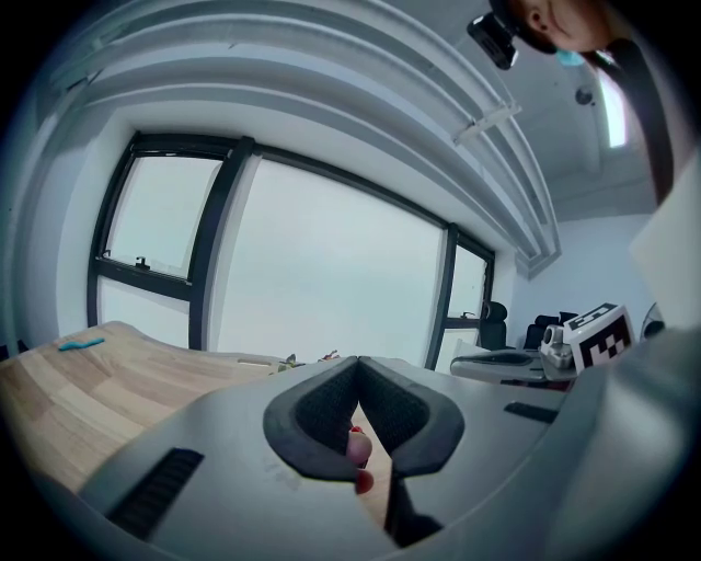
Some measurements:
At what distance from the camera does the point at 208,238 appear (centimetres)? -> The point at 208,238 sits about 64.0 cm away.
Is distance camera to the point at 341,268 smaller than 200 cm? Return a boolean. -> true
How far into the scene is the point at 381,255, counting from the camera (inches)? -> 43.7 in from the camera.
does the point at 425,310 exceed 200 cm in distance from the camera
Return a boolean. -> false
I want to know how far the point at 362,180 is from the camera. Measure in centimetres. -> Close to 98.7 cm.
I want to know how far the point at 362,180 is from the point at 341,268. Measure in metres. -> Looks like 0.599 m.
